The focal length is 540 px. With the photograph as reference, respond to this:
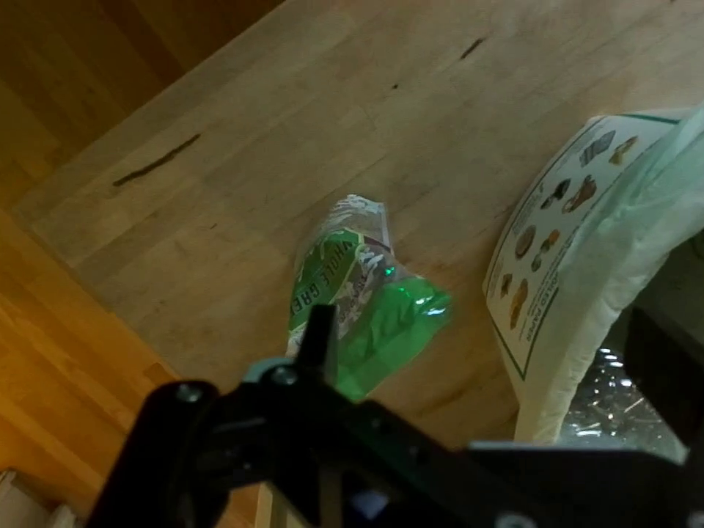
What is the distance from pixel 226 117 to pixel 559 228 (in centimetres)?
26.8

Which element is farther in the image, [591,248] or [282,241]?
[282,241]

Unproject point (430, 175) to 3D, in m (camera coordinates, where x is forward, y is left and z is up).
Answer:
(0.460, -0.068, 0.076)

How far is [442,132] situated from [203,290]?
0.821 ft

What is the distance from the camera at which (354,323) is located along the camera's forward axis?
29.9 cm

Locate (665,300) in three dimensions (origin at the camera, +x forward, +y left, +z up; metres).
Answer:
(0.430, -0.257, -0.030)

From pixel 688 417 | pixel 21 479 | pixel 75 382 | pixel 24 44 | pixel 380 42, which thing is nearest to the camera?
pixel 688 417

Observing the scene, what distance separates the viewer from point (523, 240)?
420 mm

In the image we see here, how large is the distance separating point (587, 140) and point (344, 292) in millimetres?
243

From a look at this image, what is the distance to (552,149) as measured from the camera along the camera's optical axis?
0.460 meters

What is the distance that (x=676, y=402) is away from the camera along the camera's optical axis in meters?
0.129

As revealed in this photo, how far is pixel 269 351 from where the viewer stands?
0.515 m

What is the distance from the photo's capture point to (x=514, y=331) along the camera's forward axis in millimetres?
391

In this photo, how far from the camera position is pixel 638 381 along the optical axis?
149mm

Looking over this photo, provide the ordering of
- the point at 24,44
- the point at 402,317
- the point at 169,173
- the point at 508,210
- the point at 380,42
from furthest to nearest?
1. the point at 24,44
2. the point at 508,210
3. the point at 169,173
4. the point at 380,42
5. the point at 402,317

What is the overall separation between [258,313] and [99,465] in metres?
1.514

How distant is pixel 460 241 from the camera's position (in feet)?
1.591

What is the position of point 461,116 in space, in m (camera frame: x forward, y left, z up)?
(0.444, -0.091, 0.122)

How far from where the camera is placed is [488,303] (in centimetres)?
47.1

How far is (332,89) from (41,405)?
1.591 metres

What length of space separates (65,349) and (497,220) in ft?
4.775

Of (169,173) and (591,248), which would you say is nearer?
(591,248)
